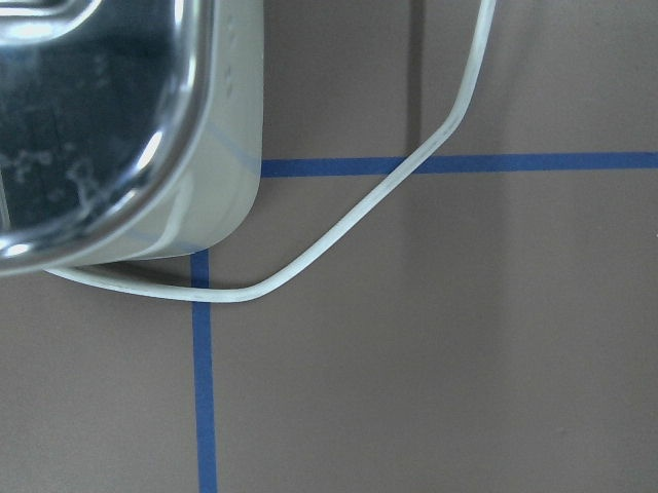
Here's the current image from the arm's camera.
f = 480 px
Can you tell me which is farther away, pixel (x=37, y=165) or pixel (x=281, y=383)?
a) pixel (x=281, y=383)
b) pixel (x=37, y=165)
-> a
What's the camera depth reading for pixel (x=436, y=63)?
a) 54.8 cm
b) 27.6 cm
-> b
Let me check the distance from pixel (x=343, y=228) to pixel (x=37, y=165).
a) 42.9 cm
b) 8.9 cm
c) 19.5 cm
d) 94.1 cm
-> c
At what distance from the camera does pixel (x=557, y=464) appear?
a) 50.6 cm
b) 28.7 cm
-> b
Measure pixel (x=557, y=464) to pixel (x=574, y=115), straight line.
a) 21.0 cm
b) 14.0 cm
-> a
